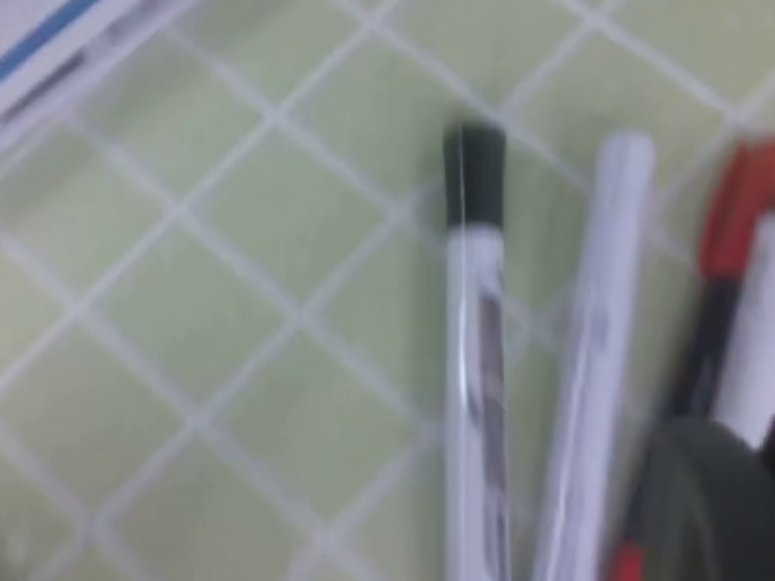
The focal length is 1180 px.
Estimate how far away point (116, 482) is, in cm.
31.0
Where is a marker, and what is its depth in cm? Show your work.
Pixel: (477, 500)
Edges: (445, 400), (503, 400)
Span in the image = 503 - 445 = 58 px
Actual span ≈ 1.5 cm
Depth = focal length × actual span / span in the image = 1180 × 1.5 / 58 = 30.5 cm
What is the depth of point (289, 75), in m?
0.338
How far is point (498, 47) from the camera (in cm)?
33.1
